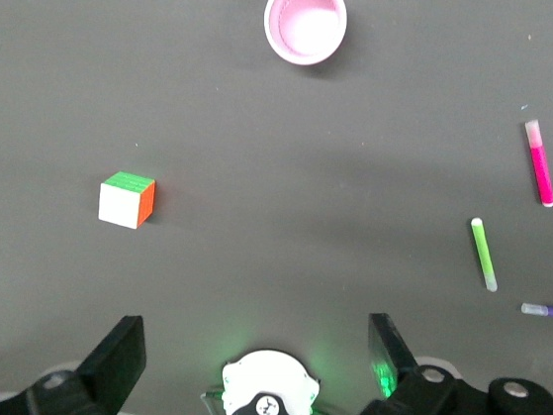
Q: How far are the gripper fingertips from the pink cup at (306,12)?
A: 0.443 meters
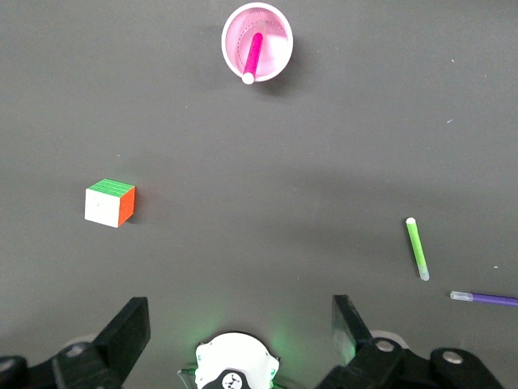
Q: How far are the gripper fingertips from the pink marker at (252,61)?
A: 0.323 meters
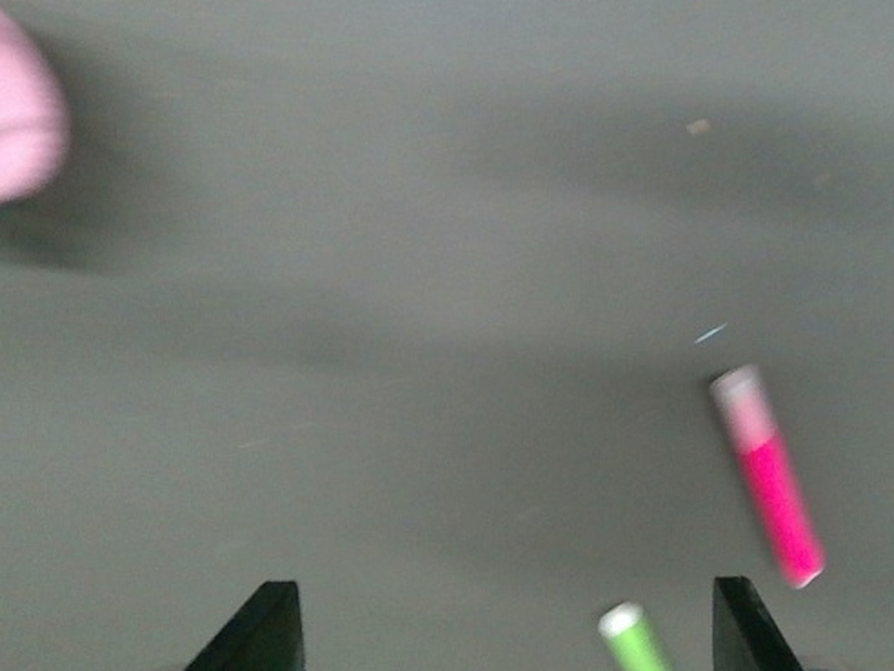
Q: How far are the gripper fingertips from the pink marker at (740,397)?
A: 0.192 meters
